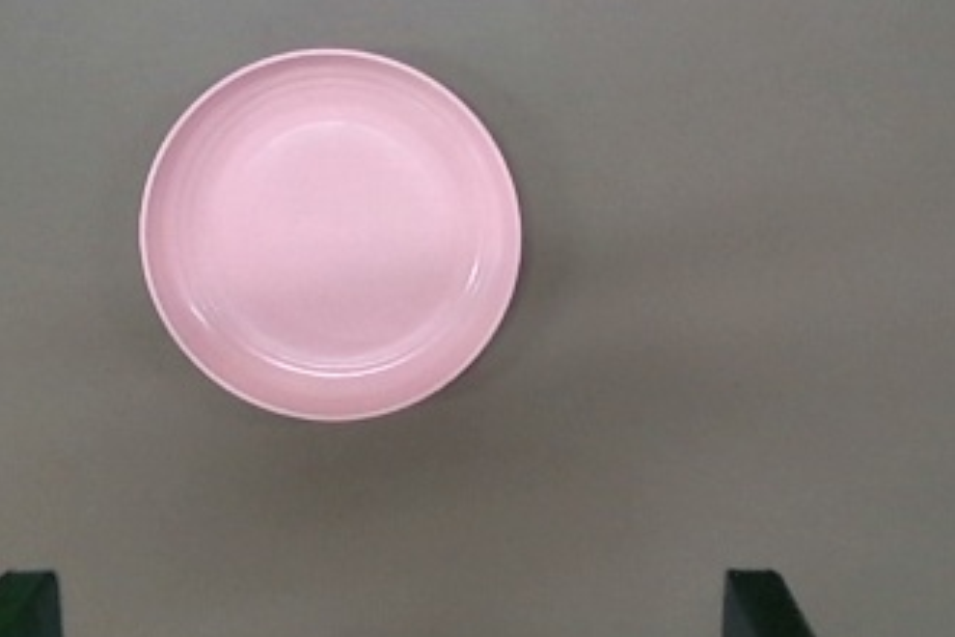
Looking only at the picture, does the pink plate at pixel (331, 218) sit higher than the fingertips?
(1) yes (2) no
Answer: (1)
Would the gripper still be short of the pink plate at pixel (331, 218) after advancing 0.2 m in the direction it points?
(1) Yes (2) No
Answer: (1)
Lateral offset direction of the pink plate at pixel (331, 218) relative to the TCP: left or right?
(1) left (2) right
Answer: (1)
